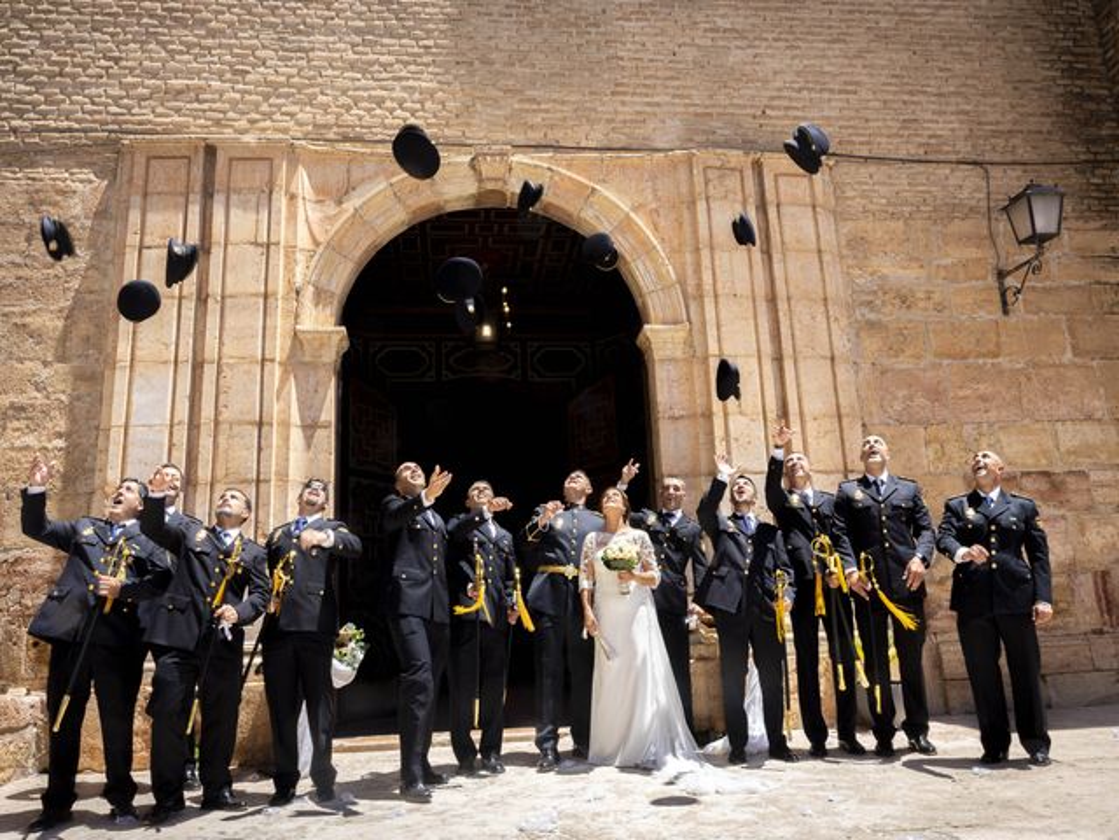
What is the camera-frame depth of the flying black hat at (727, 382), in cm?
668.0
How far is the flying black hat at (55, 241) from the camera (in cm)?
664.8
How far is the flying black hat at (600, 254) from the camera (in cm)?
682.8
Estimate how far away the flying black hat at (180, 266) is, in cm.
653.5
